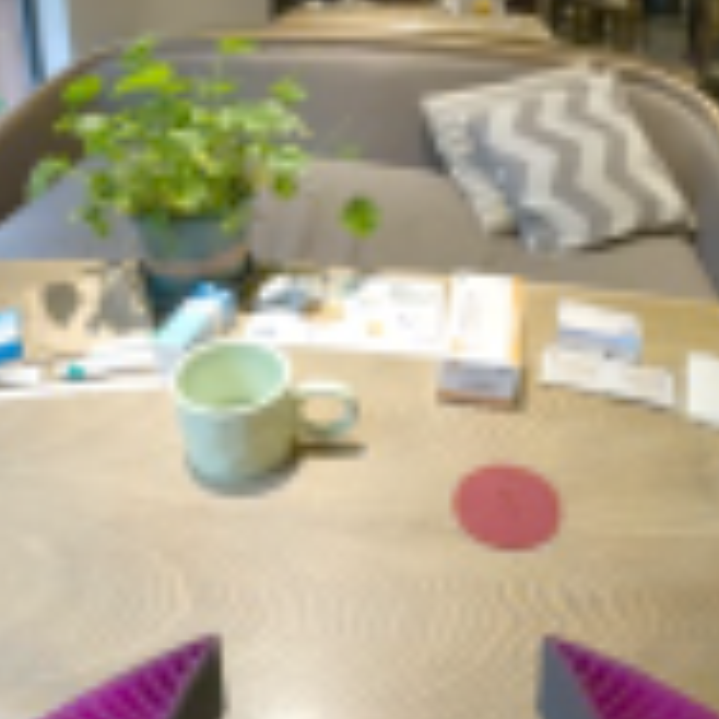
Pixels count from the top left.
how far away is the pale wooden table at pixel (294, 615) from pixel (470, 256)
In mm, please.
1027 mm
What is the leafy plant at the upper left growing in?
A blue-grey pot
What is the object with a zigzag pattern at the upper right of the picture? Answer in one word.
Cushion
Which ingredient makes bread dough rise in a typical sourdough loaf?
Sourdough starter
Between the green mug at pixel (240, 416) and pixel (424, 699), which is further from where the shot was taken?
The green mug at pixel (240, 416)
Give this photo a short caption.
Wooden table beside a grey sofa
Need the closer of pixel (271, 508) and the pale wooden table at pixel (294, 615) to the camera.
The pale wooden table at pixel (294, 615)
